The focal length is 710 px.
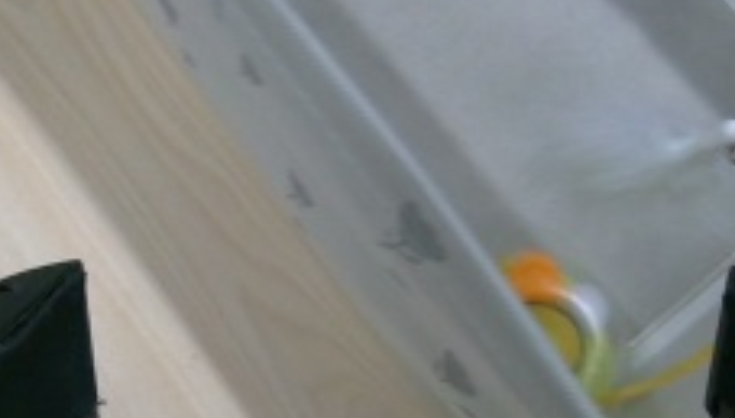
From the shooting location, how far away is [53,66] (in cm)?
37.6

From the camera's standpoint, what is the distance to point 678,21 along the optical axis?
0.41m

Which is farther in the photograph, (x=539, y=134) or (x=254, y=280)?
(x=539, y=134)

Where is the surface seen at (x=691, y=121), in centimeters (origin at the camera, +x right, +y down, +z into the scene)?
(17.7, -4.7, 39.5)

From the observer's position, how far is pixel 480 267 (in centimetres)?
16.8

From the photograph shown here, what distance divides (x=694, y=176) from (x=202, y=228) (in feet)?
0.87

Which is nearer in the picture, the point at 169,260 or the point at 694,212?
the point at 169,260

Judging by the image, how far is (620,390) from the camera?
345mm

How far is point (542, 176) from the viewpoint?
0.38 m

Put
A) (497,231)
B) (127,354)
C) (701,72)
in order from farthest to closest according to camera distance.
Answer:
(701,72)
(497,231)
(127,354)

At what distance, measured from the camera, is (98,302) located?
349 millimetres

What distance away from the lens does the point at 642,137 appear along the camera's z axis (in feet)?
1.28

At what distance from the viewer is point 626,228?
1.244 feet

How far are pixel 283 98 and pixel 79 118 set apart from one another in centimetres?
19.9

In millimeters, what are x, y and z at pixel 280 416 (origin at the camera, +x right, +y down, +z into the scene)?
(-44, 103, 344)

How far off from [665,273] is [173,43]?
0.928ft

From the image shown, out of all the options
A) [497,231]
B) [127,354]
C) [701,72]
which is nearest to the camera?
[127,354]

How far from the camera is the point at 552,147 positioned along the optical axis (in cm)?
38.6

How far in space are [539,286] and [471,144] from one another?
0.10m

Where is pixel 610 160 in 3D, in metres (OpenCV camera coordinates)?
(0.130, -0.026, 0.387)

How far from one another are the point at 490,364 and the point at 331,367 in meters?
0.17

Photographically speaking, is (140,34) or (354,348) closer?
(354,348)

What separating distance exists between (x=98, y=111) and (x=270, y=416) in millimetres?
184
